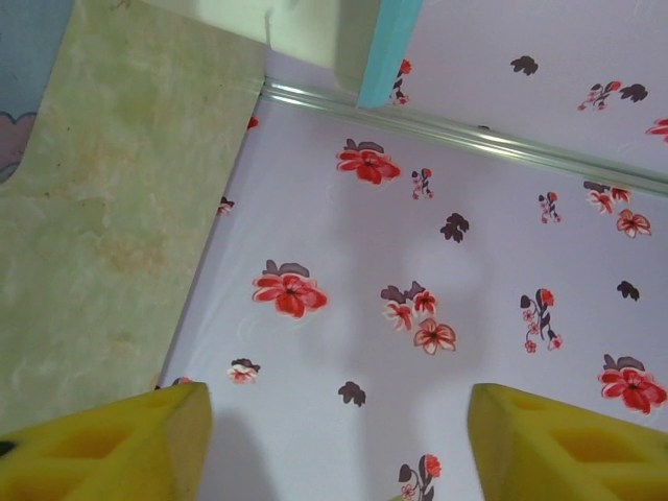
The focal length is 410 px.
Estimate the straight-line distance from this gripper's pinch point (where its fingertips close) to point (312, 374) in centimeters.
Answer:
54.7

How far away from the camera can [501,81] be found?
66.3 centimetres

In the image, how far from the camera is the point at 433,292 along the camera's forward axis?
686 millimetres

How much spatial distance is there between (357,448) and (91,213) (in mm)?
482

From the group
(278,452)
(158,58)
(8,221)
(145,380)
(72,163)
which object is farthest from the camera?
(278,452)

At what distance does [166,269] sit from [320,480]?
0.363 meters

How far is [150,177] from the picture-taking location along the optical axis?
0.370 m

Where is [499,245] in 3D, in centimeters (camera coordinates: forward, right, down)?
(73.1, 29.6, -0.8)

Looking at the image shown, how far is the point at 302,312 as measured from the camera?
64.8 centimetres

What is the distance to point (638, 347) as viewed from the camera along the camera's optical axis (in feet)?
2.303

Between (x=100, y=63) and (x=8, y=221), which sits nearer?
(x=8, y=221)

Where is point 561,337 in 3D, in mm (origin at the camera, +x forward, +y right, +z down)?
(689, 384, 148)

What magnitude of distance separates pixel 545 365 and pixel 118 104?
0.694 meters

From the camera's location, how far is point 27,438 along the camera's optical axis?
0.065 metres

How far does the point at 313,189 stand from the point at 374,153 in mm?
137

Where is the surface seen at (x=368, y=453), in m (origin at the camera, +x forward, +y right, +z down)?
(0.591, 0.051, 0.295)

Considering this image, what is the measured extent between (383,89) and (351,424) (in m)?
0.503

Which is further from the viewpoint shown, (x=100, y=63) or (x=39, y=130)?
(x=100, y=63)

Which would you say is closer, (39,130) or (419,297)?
(39,130)

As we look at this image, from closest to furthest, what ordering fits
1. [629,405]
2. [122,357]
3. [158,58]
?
[158,58]
[122,357]
[629,405]

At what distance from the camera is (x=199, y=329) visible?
0.618m

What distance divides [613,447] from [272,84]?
2.575ft

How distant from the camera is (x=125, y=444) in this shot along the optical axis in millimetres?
64

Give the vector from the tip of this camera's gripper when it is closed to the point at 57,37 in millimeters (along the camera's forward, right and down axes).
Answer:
(123, -150, -144)

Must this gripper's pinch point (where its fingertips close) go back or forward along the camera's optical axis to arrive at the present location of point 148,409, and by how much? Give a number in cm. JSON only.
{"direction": "back", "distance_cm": 1.9}

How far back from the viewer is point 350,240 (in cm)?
69.9

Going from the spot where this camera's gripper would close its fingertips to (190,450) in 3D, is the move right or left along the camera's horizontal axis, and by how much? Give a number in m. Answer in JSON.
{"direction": "left", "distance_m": 0.030}
